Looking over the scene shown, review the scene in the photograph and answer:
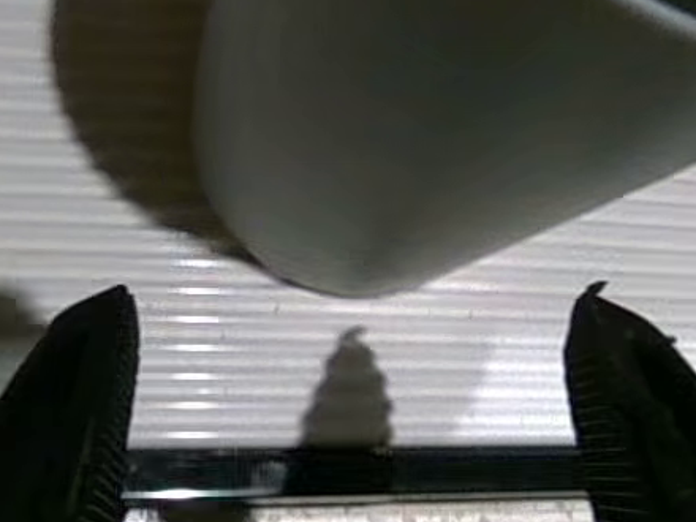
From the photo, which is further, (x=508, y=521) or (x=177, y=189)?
(x=508, y=521)

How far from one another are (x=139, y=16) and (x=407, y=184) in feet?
0.34

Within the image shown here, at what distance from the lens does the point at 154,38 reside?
22.2cm

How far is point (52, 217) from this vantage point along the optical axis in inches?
8.03

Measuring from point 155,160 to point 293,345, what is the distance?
0.05 metres

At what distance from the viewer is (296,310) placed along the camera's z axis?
211 millimetres

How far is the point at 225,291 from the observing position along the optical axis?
208mm

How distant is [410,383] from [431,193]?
0.252 ft

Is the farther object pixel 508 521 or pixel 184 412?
pixel 508 521

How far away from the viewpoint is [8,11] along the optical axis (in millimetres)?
215

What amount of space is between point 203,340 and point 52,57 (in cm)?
6.8

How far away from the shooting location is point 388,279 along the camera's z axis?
19.4cm

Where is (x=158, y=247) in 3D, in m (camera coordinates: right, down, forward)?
(-0.039, -0.003, 0.207)

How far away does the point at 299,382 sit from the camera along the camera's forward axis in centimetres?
20.8

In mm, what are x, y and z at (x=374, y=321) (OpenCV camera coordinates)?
(4, 13, 215)

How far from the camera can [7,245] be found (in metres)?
0.20
